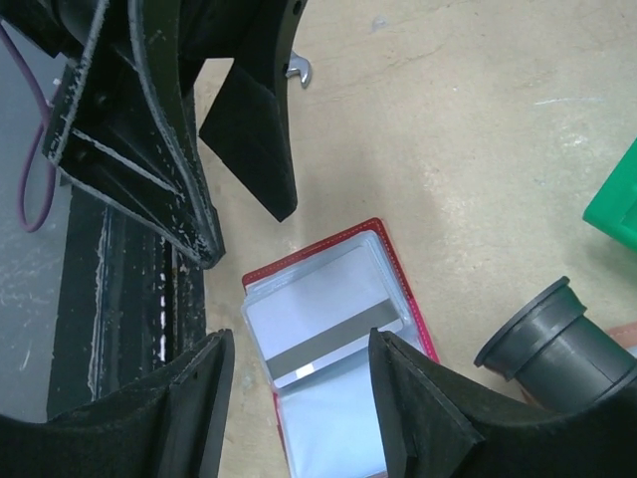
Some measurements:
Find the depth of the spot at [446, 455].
approx. 0.068 meters
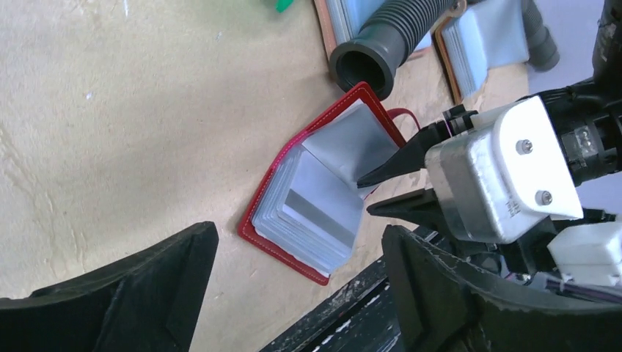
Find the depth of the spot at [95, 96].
approx. 0.178 meters
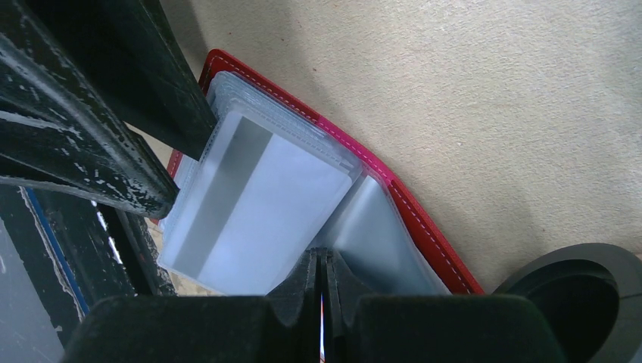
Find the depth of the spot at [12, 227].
approx. 0.255 meters
